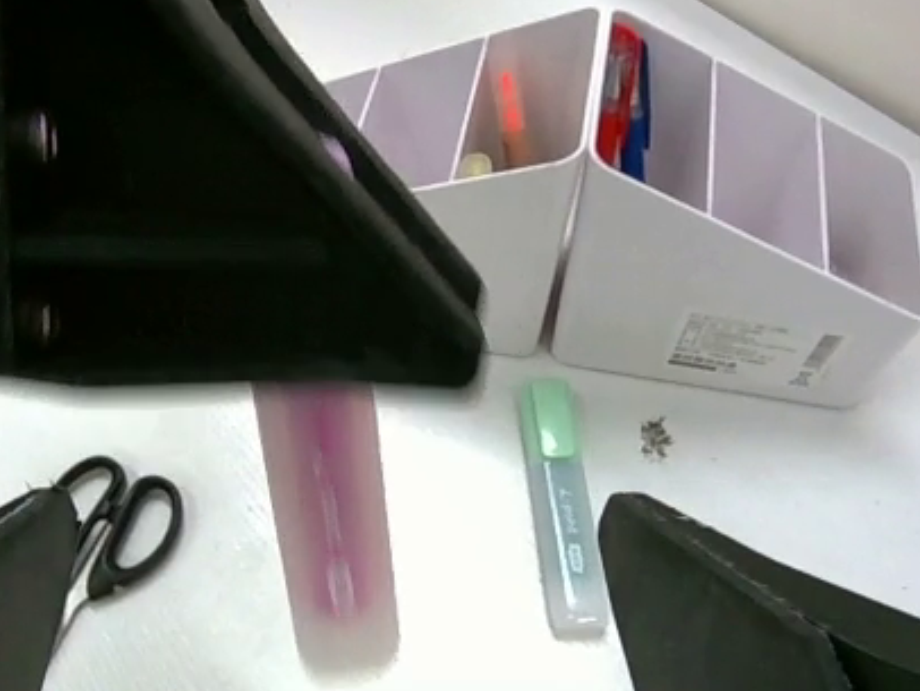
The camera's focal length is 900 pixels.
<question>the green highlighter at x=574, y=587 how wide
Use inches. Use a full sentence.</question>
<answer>In reality, the green highlighter at x=574, y=587 is 0.9 in wide.</answer>
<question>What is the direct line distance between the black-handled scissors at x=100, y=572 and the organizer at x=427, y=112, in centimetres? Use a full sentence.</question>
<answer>The organizer at x=427, y=112 lies at a distance from the black-handled scissors at x=100, y=572 of about 25.2 cm.</answer>
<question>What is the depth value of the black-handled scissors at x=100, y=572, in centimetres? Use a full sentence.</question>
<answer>Seen from the camera, the black-handled scissors at x=100, y=572 lies at a depth of 38.6 cm.</answer>
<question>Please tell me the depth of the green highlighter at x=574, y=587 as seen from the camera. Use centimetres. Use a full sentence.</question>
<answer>The range from the camera to the green highlighter at x=574, y=587 is 36.5 cm.</answer>
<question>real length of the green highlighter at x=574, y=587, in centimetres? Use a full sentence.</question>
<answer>The physical length of the green highlighter at x=574, y=587 comes to roughly 11.3 cm.</answer>
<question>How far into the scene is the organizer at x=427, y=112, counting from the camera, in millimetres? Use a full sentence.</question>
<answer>The organizer at x=427, y=112 appears at a camera distance of 409 mm.</answer>
